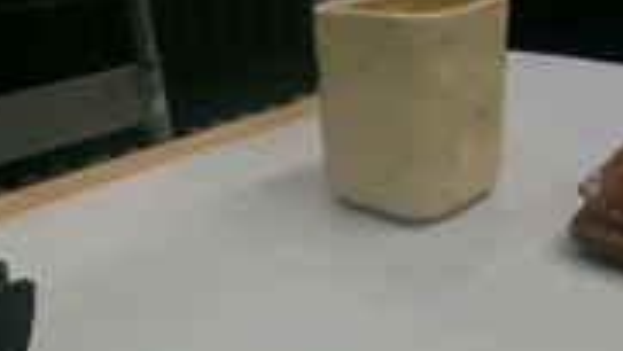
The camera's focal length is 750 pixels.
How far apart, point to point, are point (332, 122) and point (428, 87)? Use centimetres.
6.4 cm
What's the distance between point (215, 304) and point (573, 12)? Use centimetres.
129.0 cm
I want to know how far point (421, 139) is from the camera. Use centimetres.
37.9 cm
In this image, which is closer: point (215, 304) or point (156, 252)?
point (215, 304)
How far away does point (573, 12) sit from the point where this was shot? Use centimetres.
145.3 cm
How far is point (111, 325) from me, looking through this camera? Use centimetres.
32.7 cm
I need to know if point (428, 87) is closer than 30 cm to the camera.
no
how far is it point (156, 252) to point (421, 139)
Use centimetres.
14.9 cm
